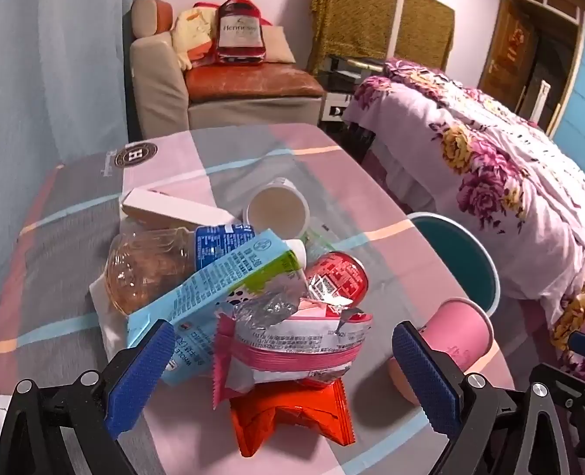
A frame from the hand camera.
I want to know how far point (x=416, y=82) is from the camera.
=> Approximately 73.6cm.
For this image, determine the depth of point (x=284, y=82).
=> Approximately 111.7cm.
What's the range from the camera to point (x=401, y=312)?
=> Approximately 25.9cm.
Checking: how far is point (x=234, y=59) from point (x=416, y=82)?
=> Approximately 91.7cm.
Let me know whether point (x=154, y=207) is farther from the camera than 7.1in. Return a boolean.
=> True
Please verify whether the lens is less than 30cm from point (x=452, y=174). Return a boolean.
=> False
